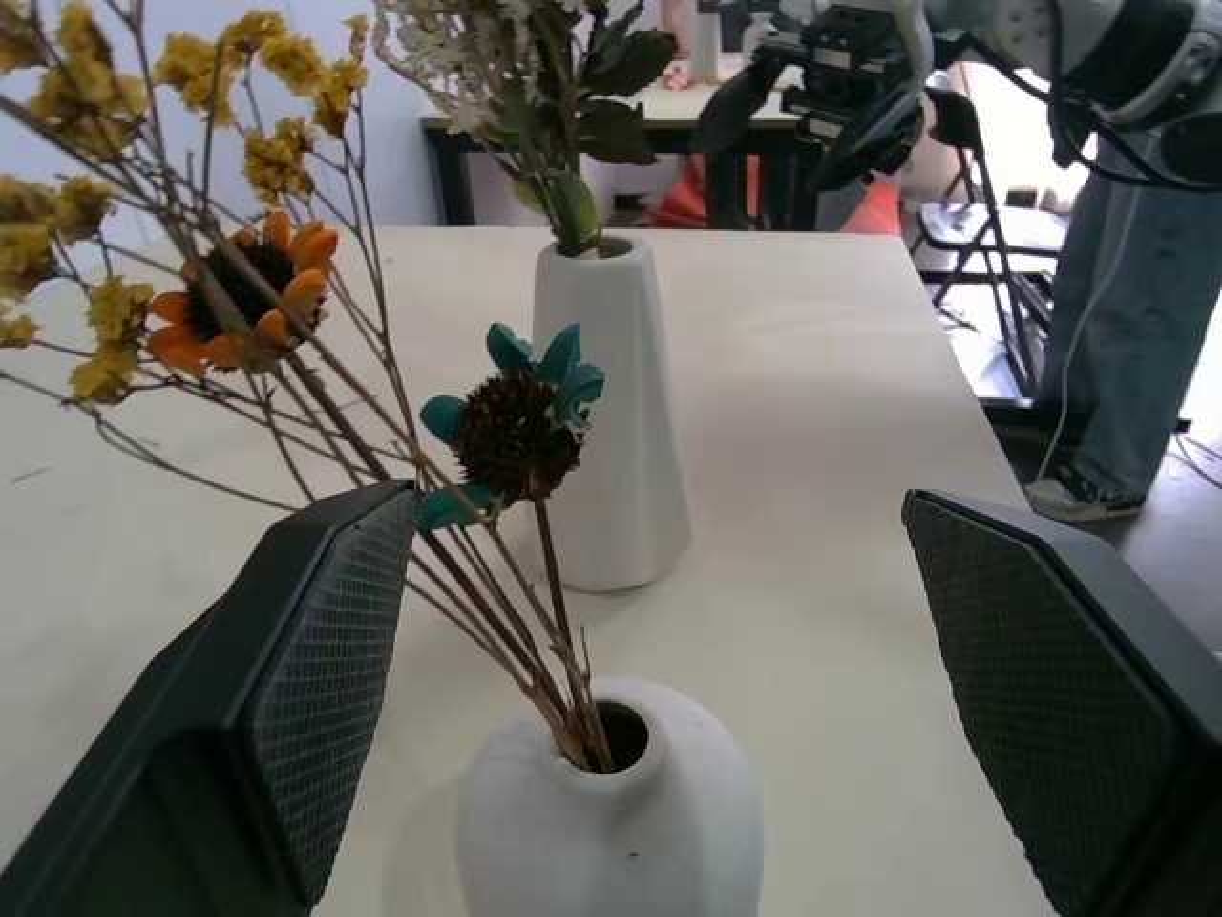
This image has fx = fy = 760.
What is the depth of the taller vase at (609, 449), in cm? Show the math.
True size: about 14.1 cm
Edge pixels: (584, 260), (629, 588)
Size in pixels = sqrt((629 - 584)^2 + (588 - 260)^2) = 331 px
Distance from the camera = focal length * true size / size in pixels = 760 * 14.1 / 331 = 32.4 cm
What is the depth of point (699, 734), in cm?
17.0
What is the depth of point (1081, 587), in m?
0.07
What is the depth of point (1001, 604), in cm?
8.0
